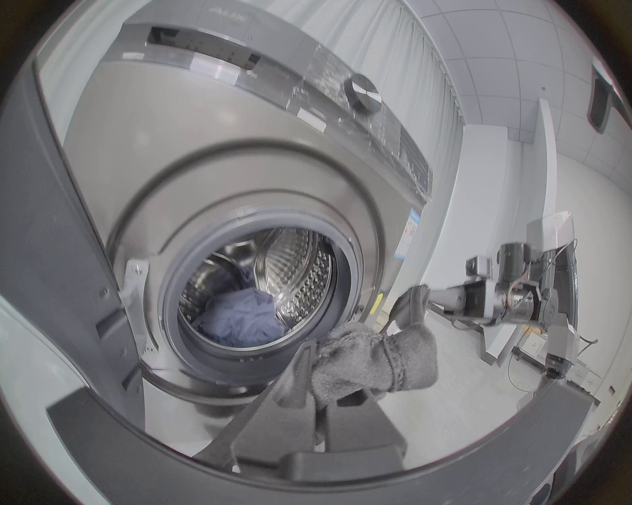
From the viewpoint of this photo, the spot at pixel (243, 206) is 0.166m away.
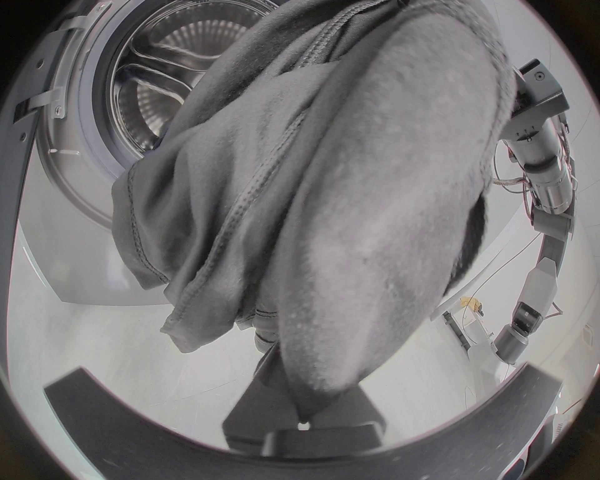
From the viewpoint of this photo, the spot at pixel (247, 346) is 0.373m away.
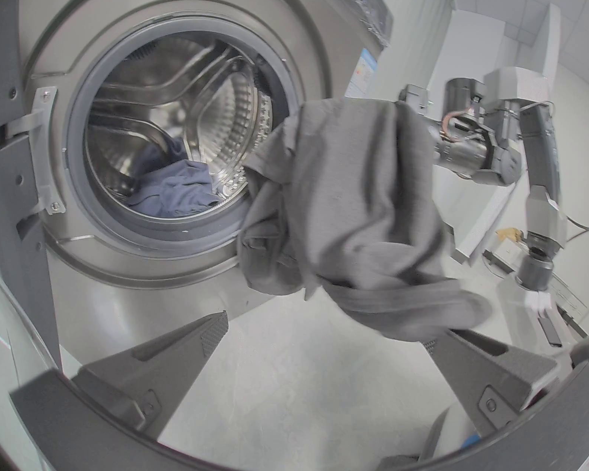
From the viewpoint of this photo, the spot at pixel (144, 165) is 0.404m away.
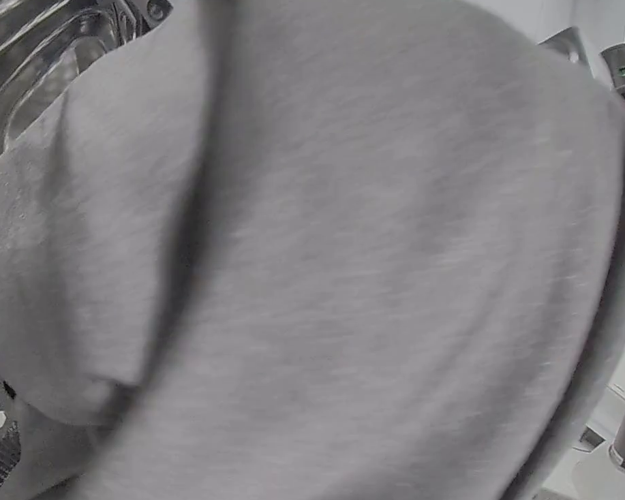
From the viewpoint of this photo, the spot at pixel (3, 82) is 0.273m away.
